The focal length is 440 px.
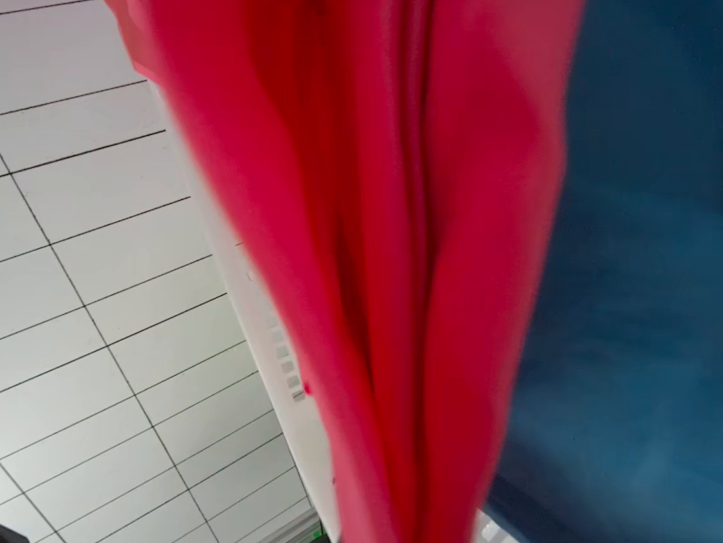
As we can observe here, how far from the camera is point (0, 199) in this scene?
0.502 metres

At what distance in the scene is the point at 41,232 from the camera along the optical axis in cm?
52.8

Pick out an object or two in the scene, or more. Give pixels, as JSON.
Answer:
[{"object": "pink folds", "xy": [387, 219]}]

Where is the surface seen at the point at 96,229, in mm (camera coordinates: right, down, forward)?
(-319, -47, 551)

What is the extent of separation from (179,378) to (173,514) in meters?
0.239

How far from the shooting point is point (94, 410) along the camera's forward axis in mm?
623

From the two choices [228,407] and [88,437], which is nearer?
[88,437]

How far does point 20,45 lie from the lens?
467mm

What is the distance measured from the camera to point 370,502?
0.229 ft

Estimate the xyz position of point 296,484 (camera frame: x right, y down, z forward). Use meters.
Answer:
(-0.119, 0.374, 0.833)

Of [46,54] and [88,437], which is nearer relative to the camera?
[46,54]

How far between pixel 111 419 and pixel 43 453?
8.5 centimetres

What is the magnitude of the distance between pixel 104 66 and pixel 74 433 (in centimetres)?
44.6

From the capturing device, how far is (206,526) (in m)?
0.772

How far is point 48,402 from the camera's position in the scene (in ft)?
1.944

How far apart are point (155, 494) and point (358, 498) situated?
77.1cm

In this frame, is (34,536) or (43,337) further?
(34,536)

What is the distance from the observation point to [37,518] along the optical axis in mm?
636
